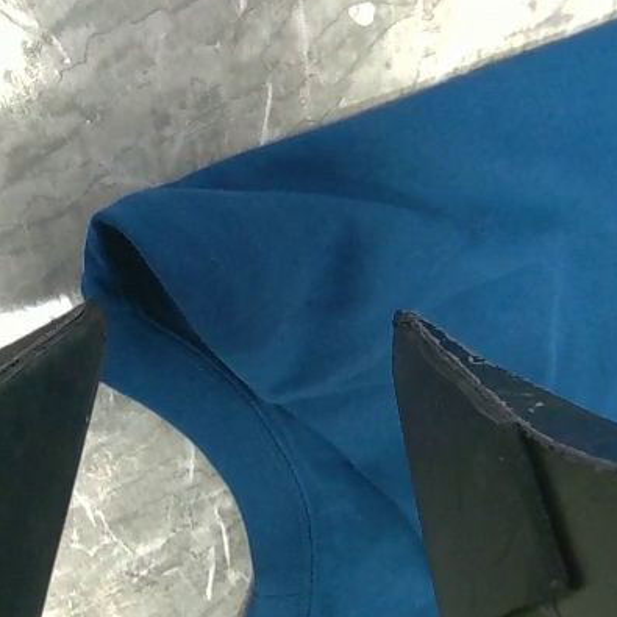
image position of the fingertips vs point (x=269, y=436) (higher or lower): Higher.
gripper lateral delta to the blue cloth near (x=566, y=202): Right 10.7 centimeters.
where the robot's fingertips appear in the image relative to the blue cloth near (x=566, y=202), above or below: Below.
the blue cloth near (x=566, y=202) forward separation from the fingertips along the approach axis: 6.6 centimeters.
